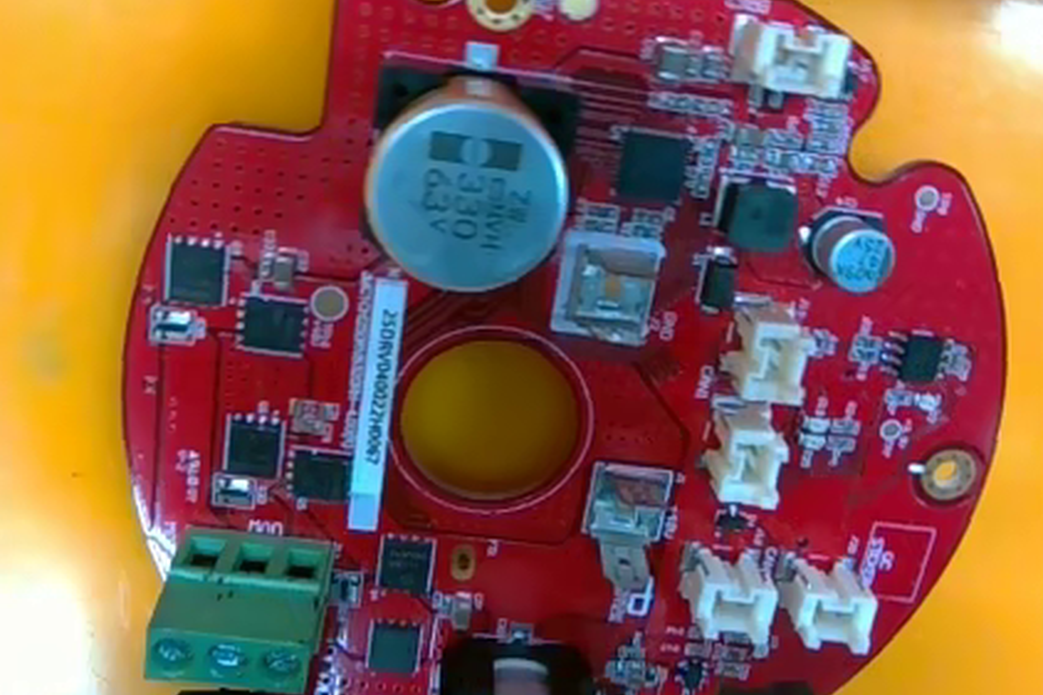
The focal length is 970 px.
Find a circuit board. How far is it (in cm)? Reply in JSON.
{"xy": [779, 406], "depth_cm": 10.0}
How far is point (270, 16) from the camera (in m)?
0.091
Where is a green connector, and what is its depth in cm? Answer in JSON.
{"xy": [228, 609], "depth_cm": 9.3}
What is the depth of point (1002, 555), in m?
0.131
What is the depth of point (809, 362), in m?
0.099
